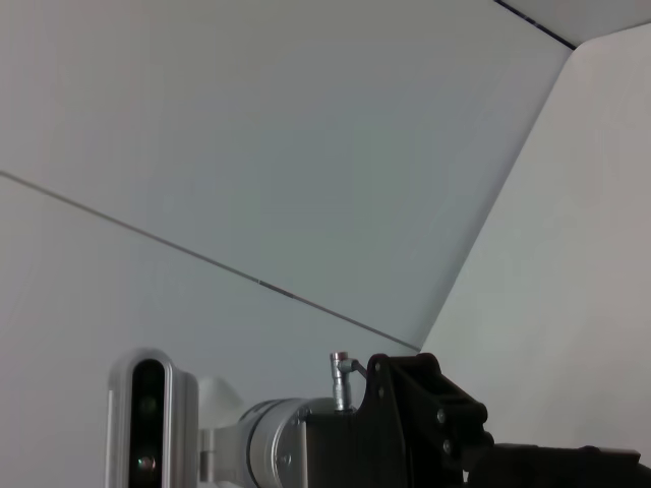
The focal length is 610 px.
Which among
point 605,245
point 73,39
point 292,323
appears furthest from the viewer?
point 292,323

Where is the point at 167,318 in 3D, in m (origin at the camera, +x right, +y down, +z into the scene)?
(-0.183, 0.081, 0.686)

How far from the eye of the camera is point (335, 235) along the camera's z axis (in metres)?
0.72

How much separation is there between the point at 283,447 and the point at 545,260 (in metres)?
0.37

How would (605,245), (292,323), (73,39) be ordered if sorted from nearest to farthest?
(605,245), (73,39), (292,323)

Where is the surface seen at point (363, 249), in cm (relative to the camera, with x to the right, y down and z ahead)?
(3.7, 0.5, 72.7)

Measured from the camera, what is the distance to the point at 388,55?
2.308 ft

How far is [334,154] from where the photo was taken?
70.4cm

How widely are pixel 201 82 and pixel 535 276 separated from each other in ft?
1.30

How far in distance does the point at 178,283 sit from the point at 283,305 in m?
0.12

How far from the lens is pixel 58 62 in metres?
0.63

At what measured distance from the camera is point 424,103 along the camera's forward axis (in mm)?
720

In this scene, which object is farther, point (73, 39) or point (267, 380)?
point (267, 380)

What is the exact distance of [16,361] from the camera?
2.154ft

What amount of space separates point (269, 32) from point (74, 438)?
49.2 centimetres

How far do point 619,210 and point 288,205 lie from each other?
342mm

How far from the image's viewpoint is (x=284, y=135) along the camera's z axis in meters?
0.69

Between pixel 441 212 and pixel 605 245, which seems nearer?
pixel 605 245

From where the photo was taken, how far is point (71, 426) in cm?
67.9

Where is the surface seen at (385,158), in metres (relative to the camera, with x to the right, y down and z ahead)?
(0.061, -0.102, 0.718)

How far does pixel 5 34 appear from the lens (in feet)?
2.02

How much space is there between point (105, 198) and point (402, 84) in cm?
35.3

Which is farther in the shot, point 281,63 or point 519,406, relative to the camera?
point 281,63
